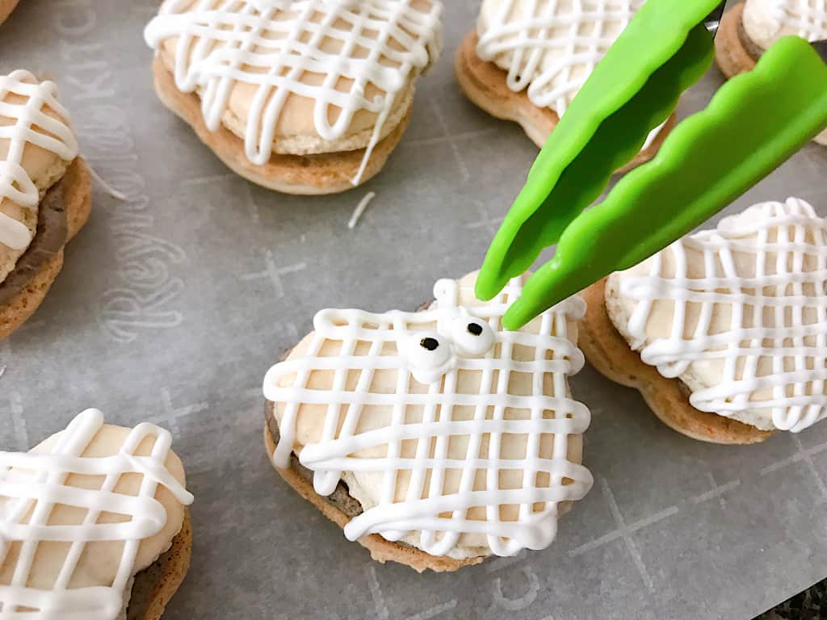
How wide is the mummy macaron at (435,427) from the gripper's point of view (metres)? approximately 0.049 metres
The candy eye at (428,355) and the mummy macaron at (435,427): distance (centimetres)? approximately 1.1 centimetres
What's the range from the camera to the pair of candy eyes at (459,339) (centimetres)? approximately 17.8 centimetres
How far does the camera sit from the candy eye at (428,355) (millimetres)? approximately 175 millimetres
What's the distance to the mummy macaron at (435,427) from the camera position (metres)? approximately 0.173 metres
